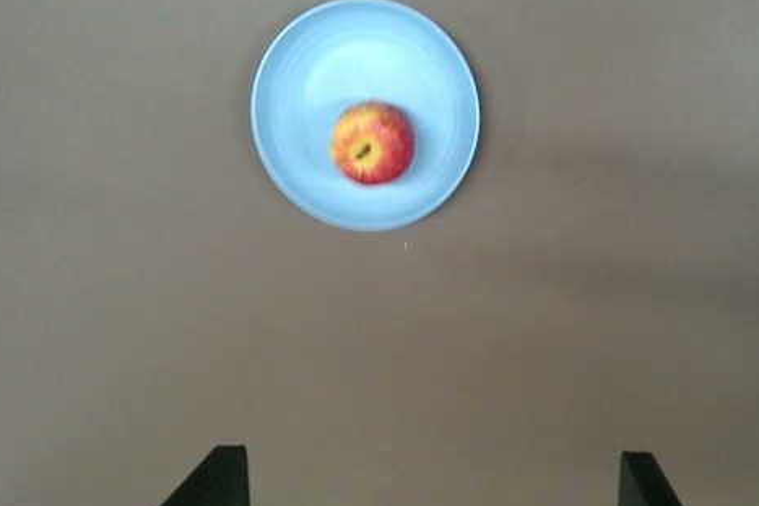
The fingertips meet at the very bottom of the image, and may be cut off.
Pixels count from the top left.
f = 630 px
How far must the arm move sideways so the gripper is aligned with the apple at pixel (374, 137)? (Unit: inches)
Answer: Left by 2.9 in
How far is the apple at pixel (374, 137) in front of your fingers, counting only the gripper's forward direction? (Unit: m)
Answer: About 0.365 m
